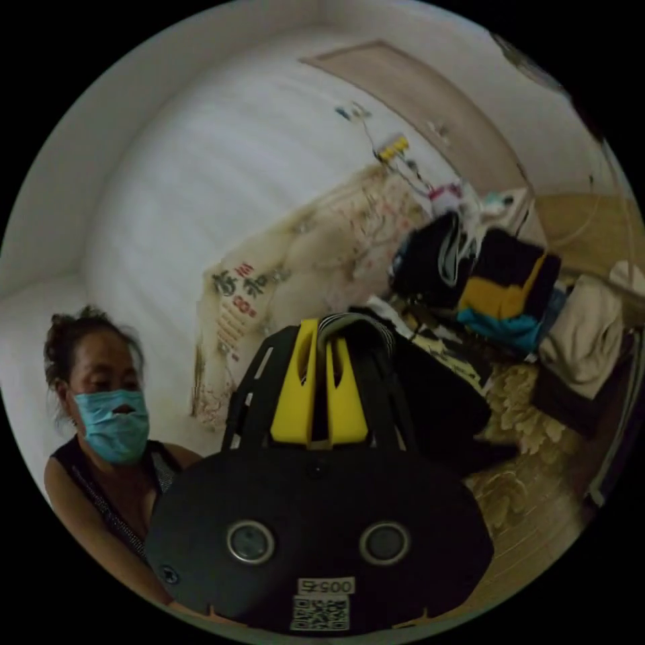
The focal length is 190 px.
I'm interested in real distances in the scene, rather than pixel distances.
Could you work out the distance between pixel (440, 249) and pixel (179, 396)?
around 60.7 in
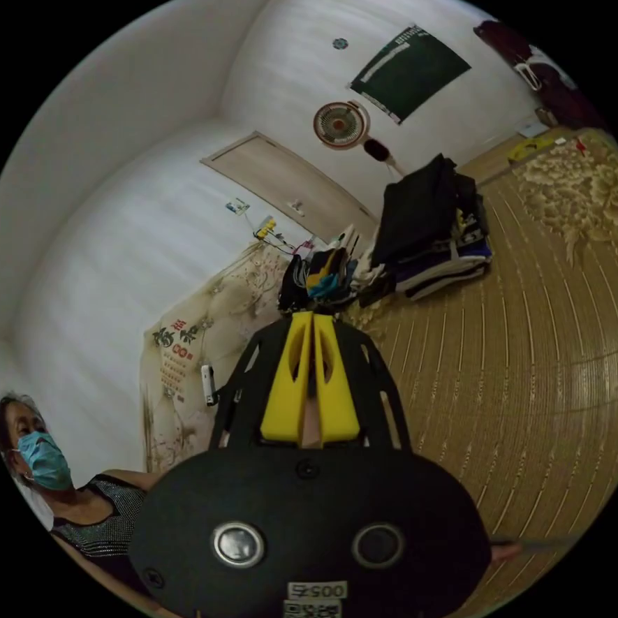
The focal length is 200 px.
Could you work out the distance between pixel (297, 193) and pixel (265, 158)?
around 23.5 in
